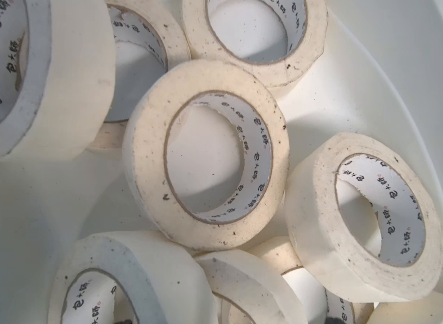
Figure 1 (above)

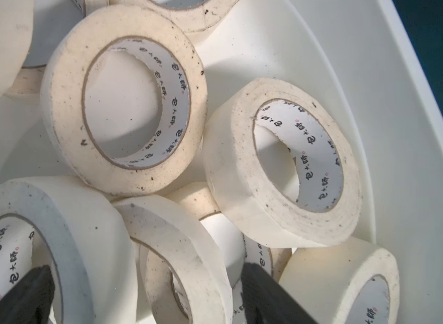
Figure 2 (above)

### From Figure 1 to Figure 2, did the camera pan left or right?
Right

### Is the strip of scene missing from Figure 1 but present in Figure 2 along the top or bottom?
Bottom

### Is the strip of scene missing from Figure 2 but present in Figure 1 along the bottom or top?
Top

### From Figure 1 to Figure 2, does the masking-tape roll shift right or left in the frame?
Left

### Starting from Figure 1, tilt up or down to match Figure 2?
Down

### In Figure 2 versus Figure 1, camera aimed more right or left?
Right

